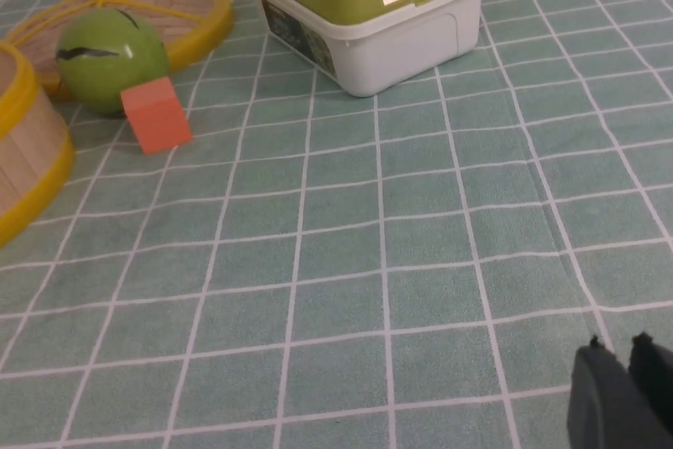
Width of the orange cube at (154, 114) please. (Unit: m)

My estimate is 0.037m.

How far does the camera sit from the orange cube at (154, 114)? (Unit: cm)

Maybe 40.9cm.

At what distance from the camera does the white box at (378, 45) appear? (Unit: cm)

41.6cm.

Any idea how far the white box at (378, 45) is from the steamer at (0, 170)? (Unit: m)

It comes to 0.254m.

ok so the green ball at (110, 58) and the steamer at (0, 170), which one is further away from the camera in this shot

The green ball.

